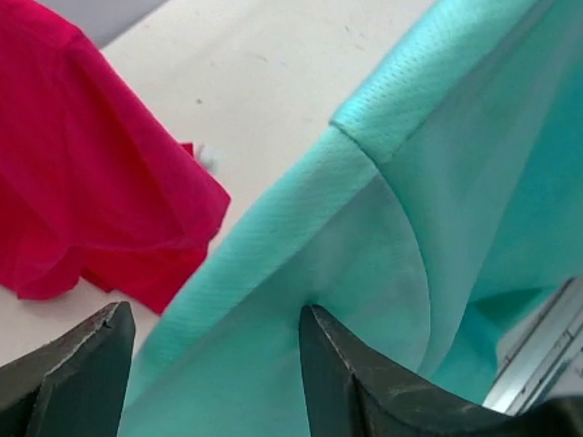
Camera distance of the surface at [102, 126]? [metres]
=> Around 0.349 m.
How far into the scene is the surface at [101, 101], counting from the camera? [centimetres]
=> Close to 33.4 cm.
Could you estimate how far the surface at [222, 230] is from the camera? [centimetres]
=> Maybe 58.7 cm.
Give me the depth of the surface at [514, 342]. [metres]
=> 0.488 m.
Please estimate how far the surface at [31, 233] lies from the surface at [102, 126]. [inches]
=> It comes to 6.9 in.
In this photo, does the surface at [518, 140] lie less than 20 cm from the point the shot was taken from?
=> Yes.
